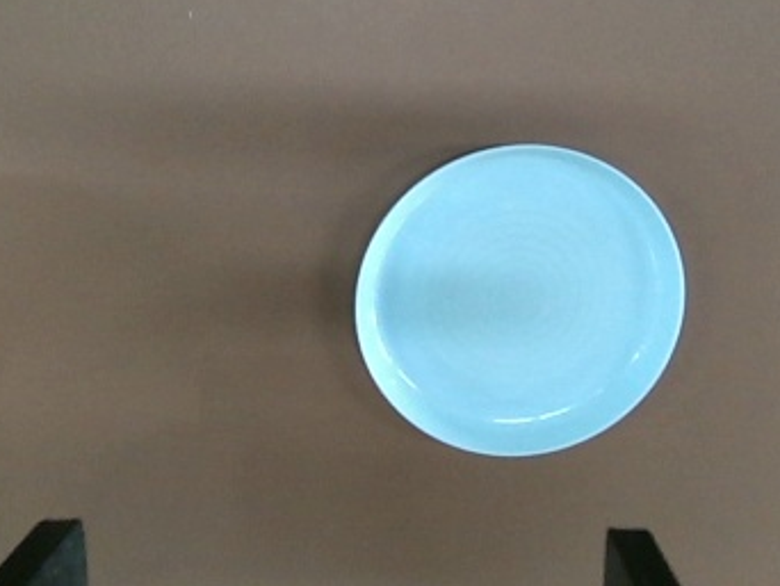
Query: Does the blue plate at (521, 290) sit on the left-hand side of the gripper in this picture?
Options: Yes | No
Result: No
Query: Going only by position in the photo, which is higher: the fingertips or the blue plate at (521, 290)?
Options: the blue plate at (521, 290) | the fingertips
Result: the blue plate at (521, 290)
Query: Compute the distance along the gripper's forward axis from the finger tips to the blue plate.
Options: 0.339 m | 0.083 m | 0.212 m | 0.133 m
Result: 0.339 m
